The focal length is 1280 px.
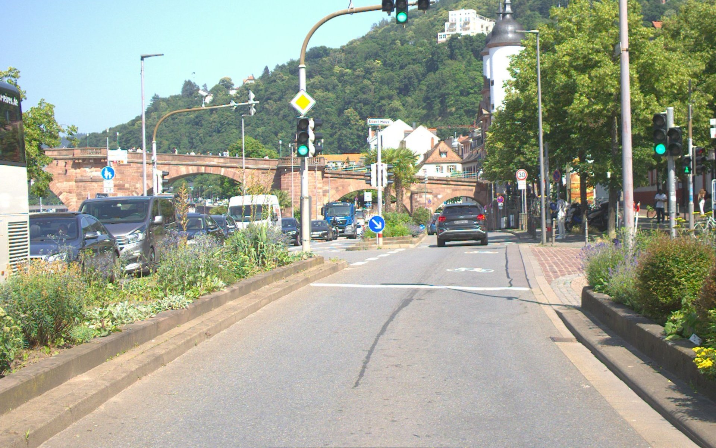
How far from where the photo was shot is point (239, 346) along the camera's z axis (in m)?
13.0

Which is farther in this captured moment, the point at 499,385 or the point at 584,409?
the point at 499,385

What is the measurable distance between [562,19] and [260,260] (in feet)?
109

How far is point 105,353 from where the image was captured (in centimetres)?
1028

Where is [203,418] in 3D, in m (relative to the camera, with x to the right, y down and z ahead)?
(-1.05, 1.36, 8.82)

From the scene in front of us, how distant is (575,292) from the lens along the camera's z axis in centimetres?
2026

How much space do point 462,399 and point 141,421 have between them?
2.50 meters

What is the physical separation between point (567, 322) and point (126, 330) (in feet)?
20.7

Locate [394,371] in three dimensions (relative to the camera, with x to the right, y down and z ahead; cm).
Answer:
(34, 132, 1121)

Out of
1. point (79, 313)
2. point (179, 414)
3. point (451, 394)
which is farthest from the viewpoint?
point (79, 313)

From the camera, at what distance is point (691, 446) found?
313 inches

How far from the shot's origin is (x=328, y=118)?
27.4 m

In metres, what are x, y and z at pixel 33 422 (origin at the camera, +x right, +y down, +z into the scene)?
(-2.03, 1.27, 8.03)

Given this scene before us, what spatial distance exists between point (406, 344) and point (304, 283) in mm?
7458

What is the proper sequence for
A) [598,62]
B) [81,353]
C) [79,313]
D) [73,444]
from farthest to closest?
1. [598,62]
2. [79,313]
3. [81,353]
4. [73,444]

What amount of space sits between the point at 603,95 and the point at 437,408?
36.3 m

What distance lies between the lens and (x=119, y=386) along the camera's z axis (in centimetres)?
966

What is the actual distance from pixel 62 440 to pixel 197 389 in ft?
7.72

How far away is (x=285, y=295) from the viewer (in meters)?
18.5

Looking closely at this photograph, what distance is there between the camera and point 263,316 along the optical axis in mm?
16405

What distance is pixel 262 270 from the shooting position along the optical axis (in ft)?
67.2

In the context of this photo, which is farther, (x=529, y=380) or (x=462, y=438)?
(x=529, y=380)
